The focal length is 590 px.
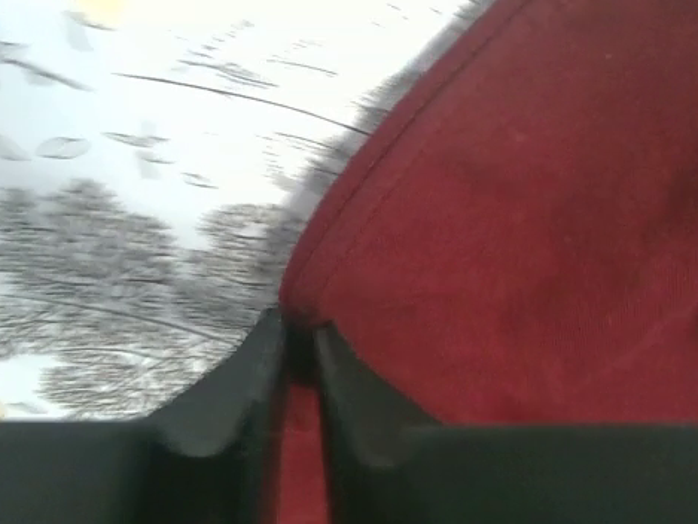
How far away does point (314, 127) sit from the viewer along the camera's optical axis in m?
0.13

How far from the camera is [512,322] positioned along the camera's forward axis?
166 millimetres

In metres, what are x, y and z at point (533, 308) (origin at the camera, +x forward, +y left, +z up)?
(0.165, -0.051, -0.013)

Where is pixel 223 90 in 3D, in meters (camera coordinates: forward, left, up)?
(0.119, 0.026, 0.036)

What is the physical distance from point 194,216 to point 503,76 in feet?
0.25

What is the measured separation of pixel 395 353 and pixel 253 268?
0.05 metres

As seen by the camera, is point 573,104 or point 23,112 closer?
point 23,112

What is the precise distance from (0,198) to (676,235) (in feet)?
0.55

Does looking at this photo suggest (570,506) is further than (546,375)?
No

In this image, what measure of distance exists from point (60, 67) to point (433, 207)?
0.09 metres

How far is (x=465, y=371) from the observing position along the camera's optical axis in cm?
17.2

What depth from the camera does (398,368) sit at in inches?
6.52

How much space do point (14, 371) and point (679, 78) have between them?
0.576 ft

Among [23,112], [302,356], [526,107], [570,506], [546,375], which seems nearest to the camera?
[570,506]

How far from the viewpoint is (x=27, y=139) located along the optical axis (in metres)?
0.12

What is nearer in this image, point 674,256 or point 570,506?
point 570,506

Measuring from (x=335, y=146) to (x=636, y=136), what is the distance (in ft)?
0.24

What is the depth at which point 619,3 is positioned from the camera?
127 millimetres

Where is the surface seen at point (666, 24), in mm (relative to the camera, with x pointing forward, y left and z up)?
(131, -69, 52)

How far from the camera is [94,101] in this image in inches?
4.51

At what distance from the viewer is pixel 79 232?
0.13 meters

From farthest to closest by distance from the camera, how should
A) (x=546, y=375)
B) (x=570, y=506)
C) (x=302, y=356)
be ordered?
(x=546, y=375), (x=302, y=356), (x=570, y=506)

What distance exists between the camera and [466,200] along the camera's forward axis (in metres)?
0.14
